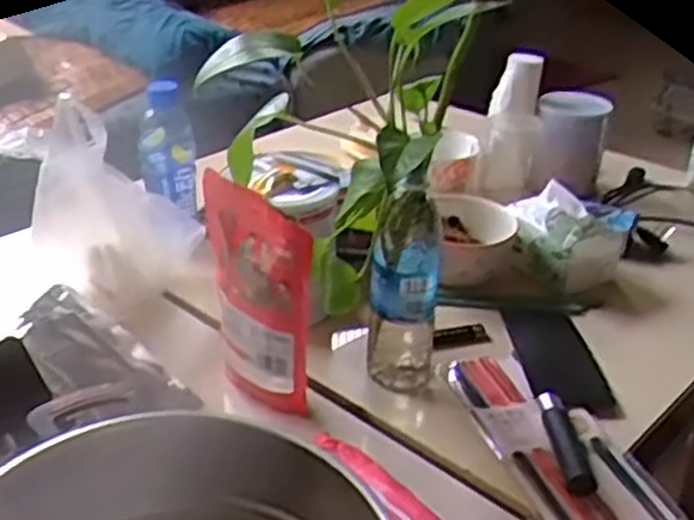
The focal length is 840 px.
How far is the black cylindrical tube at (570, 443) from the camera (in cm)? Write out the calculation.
Endpoints: (548, 391), (586, 496)
True size ~ 9.8 cm
Size in the image = sqrt((586 - 548)**2 + (496 - 391)**2) = 112 px
Depth = focal length * true size / size in the image = 840 * 9.8 / 112 = 73.5 cm
